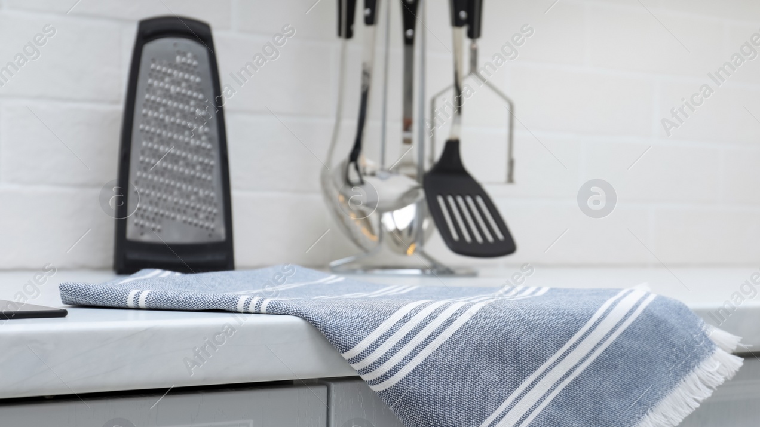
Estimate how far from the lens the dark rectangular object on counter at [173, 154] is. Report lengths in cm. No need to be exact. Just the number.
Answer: 111
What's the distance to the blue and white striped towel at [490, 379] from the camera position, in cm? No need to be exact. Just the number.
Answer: 77
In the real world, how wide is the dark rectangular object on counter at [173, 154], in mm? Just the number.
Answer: 102
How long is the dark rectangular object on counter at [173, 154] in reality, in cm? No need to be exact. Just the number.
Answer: 24
